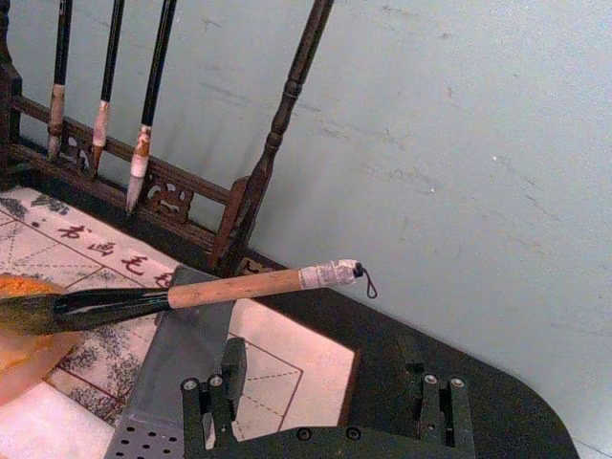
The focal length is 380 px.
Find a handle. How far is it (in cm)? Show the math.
Location: (335, 273)
Edges: (168, 297), (357, 270)
Size in the image = √((357 - 168)² + (297 - 270)²) = 191 px
True size ≈ 11.3 cm
Depth = focal length · true size / size in the image = 380 · 11.3 / 191 = 22.5 cm
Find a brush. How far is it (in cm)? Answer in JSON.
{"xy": [36, 315], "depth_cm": 22.1}
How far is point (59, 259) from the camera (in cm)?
33.0
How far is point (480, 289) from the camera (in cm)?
40.7
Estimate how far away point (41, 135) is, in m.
0.480
